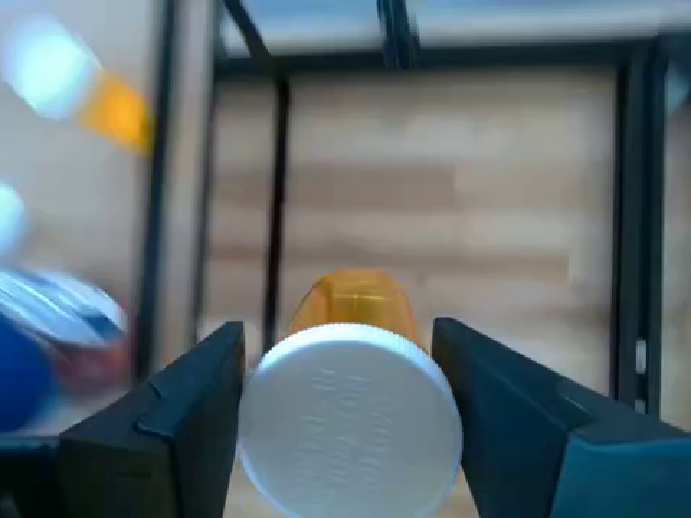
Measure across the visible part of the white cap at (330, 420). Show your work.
True size ≈ 4.1 cm
Edges: (239, 420), (459, 420)
Size in the image = 459 - 239 = 220 px
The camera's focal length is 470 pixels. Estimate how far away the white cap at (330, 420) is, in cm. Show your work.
Distance from the camera = focal length × true size / size in the image = 470 × 4.1 / 220 = 8.8 cm
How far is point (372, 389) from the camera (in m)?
0.083
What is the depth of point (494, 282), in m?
0.322
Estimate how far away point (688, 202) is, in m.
0.289
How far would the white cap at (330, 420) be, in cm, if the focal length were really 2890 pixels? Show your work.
Distance from the camera = focal length × true size / size in the image = 2890 × 4.1 / 220 = 53.9 cm
